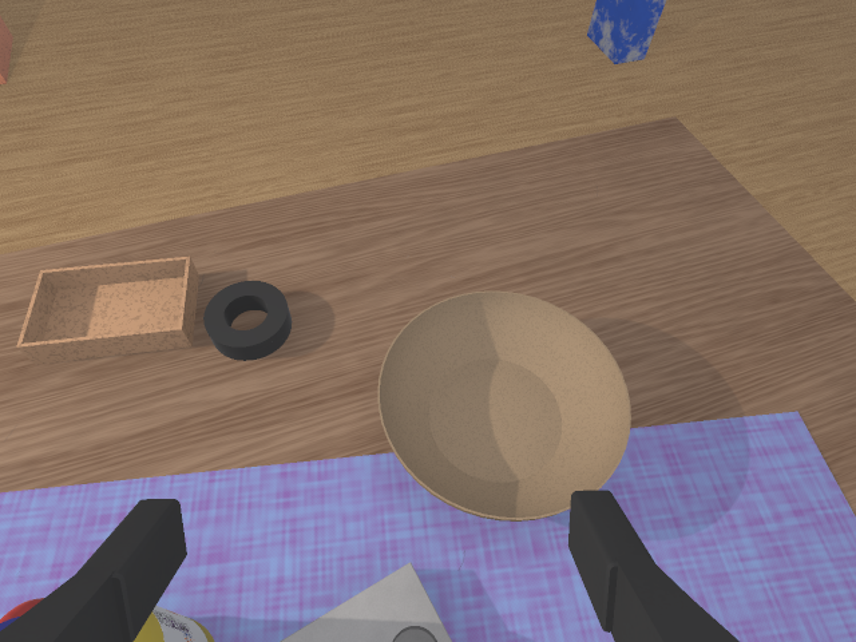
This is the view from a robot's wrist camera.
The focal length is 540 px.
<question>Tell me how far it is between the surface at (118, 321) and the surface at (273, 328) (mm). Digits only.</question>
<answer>125</answer>
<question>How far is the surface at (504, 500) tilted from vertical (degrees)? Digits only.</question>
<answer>50</answer>
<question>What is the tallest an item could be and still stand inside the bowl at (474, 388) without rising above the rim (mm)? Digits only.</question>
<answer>39</answer>
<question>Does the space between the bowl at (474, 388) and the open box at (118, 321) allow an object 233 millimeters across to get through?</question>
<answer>No.</answer>
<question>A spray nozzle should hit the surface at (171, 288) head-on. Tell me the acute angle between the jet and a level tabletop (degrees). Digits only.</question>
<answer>90</answer>
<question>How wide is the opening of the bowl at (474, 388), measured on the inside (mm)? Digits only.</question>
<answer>156</answer>
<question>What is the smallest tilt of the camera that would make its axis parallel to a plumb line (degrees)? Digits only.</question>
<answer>35</answer>
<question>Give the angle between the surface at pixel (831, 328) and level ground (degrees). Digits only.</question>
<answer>0</answer>
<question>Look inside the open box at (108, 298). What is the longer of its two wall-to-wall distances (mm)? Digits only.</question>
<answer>104</answer>
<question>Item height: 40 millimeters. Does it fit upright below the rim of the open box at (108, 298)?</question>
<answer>No.</answer>
